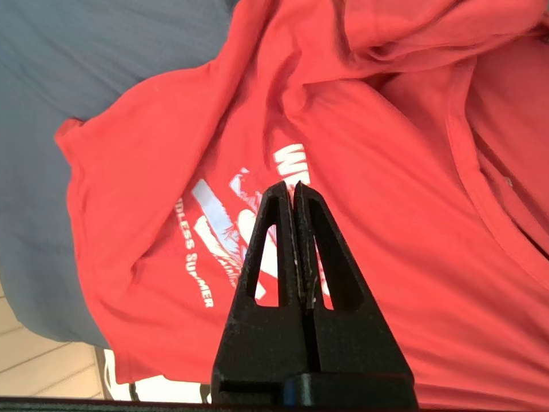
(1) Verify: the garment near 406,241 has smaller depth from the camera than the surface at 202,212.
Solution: Yes.
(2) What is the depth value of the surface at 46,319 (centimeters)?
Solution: 58cm.
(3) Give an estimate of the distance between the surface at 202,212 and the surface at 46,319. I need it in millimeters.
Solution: 409mm.
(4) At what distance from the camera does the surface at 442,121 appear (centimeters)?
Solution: 24cm.
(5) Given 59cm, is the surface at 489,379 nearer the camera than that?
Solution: Yes.
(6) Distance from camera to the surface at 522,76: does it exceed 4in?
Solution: Yes.
